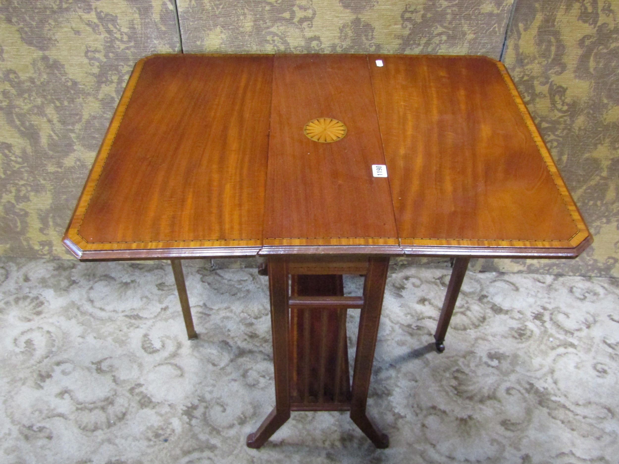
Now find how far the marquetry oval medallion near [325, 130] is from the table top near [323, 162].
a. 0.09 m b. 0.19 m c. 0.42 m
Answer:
a. 0.09 m
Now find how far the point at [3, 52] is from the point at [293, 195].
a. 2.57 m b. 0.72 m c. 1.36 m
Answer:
b. 0.72 m
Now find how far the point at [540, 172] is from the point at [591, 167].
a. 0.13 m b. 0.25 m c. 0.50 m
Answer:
c. 0.50 m
